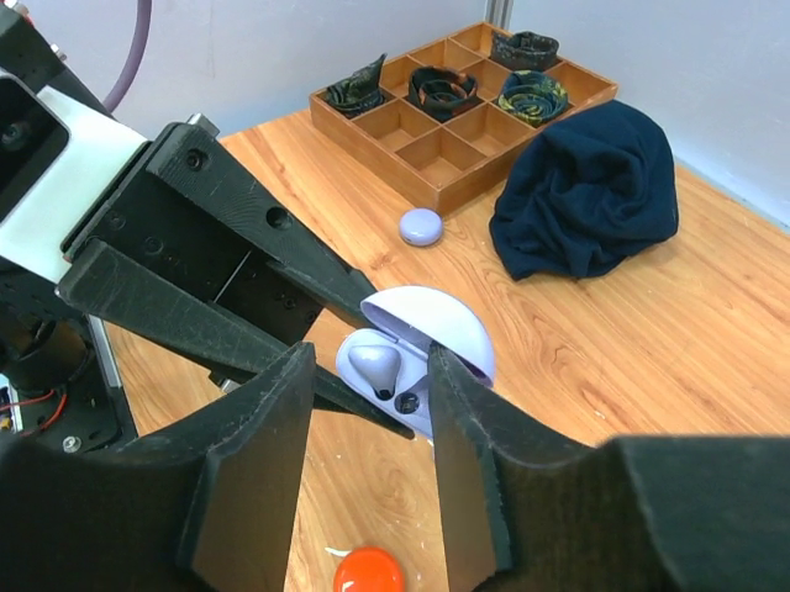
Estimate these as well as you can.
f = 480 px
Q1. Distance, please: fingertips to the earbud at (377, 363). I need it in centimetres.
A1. 0.3 cm.

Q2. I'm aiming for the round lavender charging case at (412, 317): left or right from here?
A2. Right.

